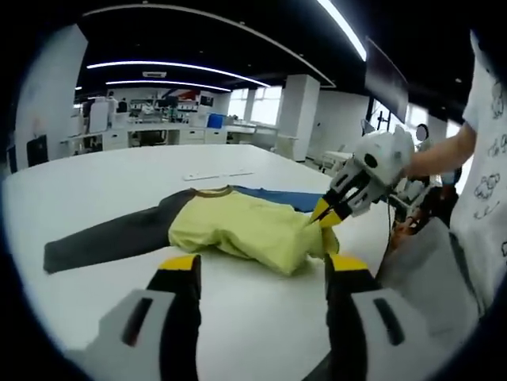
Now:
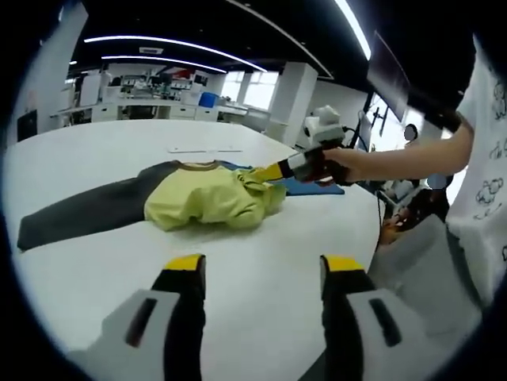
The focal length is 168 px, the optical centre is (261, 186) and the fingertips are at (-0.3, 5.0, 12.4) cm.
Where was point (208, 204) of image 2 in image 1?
[227, 229]
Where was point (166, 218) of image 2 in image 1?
[190, 244]
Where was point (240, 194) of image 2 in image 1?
[256, 217]
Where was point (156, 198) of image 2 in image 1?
[178, 225]
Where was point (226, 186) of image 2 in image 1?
[241, 211]
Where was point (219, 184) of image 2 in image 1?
[234, 209]
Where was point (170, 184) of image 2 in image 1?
[190, 211]
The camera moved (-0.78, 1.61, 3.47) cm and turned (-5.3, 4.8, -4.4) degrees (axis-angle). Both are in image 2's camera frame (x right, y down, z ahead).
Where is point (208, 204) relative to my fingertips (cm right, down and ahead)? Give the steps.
Same point in image 1: (227, 229)
Lens distortion: small
Without the rotation = (227, 229) rotated by (5.3, -4.8, 4.4) degrees = (210, 210)
Disparity in y = 210 − 204 = 6 px, too small to triangulate
Depth by eye ≈ 23.5 cm
Right of the camera ≈ -7.7 cm
Down from the camera ≈ 2.5 cm
From the fingertips = (right, down, depth) − fingertips = (-7.7, 2.5, 23.5) − (-0.3, 5.0, 12.4) = (-7.4, -2.5, 11.1) cm
Would the fingertips close on that exact spot? no
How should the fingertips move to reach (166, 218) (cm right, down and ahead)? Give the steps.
Same point in image 1: (190, 244)
Lens distortion: too large to triangulate
Depth by eye ≈ 21.8 cm
Right of the camera ≈ -14.1 cm
Down from the camera ≈ 4.8 cm
From the fingertips = (right, down, depth) − fingertips = (-14.1, 4.8, 21.8) − (-0.3, 5.0, 12.4) = (-13.8, -0.2, 9.4) cm
Would the fingertips close on that exact spot? no
